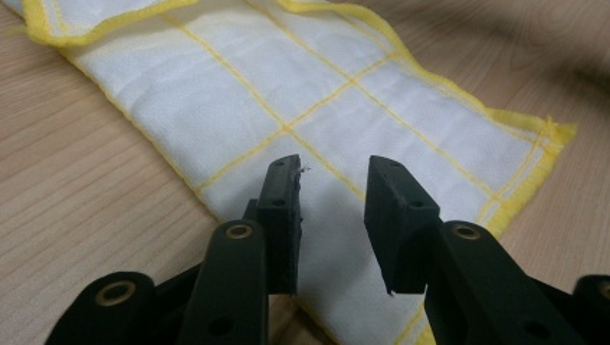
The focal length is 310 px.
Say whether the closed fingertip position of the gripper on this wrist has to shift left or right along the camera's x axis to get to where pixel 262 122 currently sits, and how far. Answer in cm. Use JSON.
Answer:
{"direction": "left", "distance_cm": 2.9}

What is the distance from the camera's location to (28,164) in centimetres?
11.1

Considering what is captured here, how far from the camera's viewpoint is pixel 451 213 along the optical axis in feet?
0.436

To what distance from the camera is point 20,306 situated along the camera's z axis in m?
0.089

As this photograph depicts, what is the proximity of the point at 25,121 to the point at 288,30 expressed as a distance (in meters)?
0.128

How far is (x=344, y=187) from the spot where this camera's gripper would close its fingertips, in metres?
0.018

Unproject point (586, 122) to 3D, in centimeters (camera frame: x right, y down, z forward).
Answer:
(16.9, -3.0, 18.6)

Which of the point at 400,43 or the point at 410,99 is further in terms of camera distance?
the point at 400,43

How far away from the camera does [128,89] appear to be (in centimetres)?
12.5

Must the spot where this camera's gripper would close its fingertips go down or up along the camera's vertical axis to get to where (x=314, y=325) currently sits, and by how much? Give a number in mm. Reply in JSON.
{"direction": "down", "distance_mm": 42}

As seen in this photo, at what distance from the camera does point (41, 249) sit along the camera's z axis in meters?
0.098

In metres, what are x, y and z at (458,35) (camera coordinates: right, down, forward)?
(0.104, -0.093, 0.210)

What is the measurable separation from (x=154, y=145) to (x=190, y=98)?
0.083 feet

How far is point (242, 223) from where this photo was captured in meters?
0.071

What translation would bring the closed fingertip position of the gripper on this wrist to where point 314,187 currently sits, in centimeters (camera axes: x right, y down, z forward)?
(-0.6, -0.1, 1.4)

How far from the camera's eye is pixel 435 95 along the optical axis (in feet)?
0.560

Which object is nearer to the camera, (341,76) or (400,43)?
(341,76)

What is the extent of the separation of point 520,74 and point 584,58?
73 mm

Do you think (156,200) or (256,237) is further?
(156,200)

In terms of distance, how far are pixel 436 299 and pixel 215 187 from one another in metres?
0.082

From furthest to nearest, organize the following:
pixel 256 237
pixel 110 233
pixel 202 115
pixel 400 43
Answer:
pixel 400 43 → pixel 202 115 → pixel 110 233 → pixel 256 237

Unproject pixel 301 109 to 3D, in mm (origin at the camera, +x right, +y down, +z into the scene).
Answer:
(-2, -30, 148)

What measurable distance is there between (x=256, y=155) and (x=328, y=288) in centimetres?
5.9

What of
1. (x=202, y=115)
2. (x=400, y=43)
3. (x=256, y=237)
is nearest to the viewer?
(x=256, y=237)

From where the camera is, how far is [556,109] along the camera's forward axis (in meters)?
0.188

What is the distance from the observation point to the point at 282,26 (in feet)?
0.574
